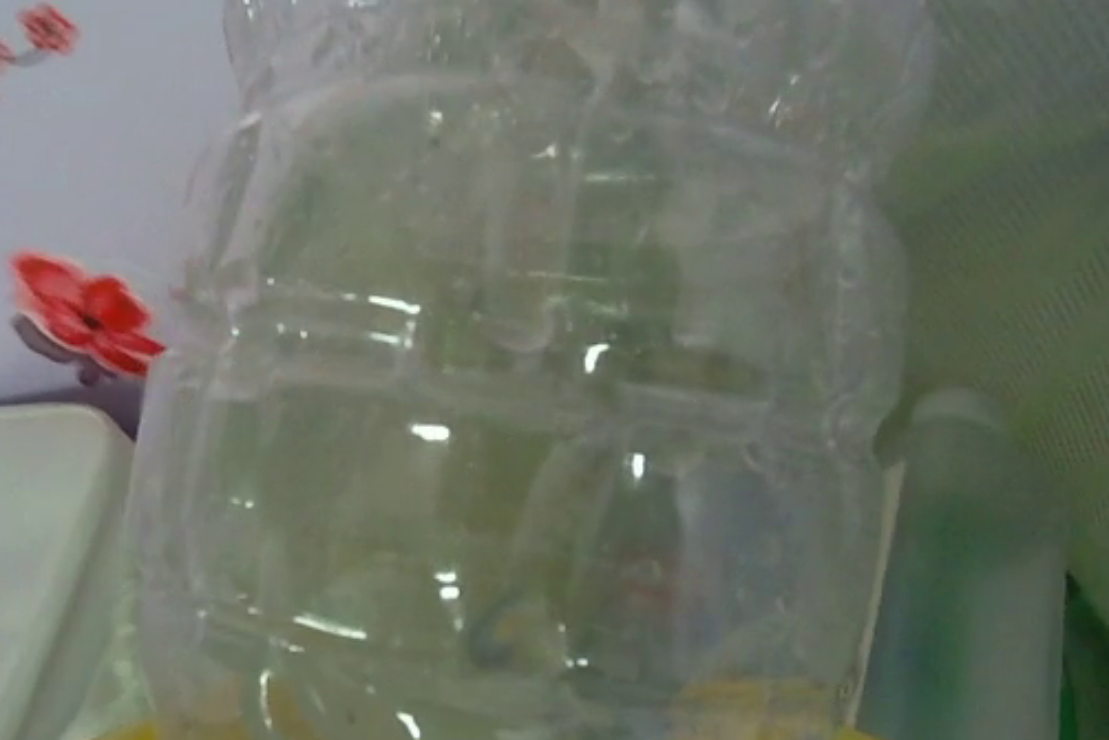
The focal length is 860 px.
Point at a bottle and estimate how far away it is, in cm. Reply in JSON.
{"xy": [962, 690], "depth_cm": 25.0}
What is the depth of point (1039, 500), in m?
0.29
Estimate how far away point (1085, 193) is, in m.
0.22
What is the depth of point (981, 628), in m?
0.26
